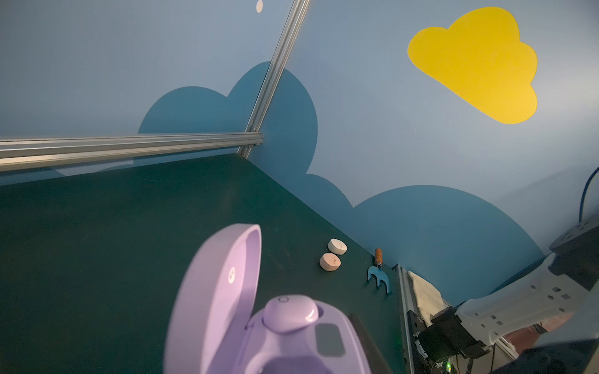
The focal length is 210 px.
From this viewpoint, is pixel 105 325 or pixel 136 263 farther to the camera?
pixel 136 263

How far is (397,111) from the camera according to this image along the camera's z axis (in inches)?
24.66

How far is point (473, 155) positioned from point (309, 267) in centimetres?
55.1

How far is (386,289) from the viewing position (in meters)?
0.61

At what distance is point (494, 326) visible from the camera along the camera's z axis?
1.237 feet

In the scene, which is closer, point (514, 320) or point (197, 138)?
point (514, 320)

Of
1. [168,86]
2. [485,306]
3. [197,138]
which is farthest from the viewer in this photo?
[197,138]

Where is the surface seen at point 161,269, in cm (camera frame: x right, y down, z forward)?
(-21.3, 9.1, 33.5)

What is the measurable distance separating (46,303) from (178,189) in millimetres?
291

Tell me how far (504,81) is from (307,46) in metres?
0.53

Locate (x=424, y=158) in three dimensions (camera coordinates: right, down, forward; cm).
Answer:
(39.7, -14.0, 64.1)

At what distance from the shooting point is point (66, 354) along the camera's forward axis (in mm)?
219

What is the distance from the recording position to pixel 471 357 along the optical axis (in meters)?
0.41

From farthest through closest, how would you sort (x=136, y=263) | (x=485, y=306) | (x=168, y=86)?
(x=168, y=86)
(x=485, y=306)
(x=136, y=263)

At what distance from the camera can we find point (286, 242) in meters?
0.55

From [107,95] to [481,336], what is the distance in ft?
2.58

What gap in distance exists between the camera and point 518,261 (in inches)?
25.26

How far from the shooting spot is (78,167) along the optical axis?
384 mm

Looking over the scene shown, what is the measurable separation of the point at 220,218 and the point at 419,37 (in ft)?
2.22

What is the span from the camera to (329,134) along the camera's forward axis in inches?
28.28

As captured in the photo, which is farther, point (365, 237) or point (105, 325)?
point (365, 237)

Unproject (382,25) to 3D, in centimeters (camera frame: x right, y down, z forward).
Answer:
(24.2, -46.7, 57.4)

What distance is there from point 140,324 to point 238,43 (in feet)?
1.94
